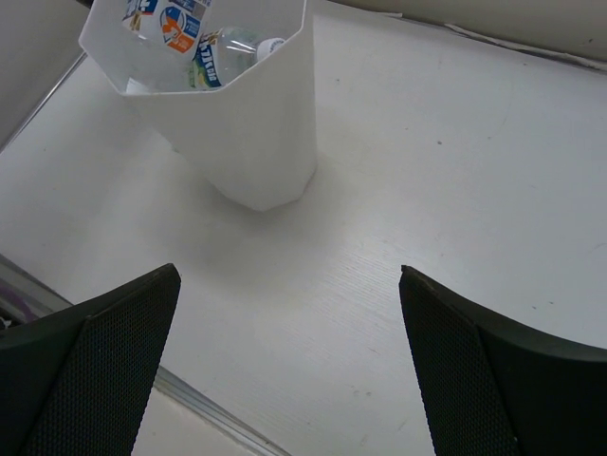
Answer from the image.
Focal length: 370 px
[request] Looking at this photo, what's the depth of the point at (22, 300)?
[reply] 575 millimetres
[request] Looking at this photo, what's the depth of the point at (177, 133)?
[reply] 359 millimetres
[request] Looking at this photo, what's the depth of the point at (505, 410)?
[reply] 71 millimetres
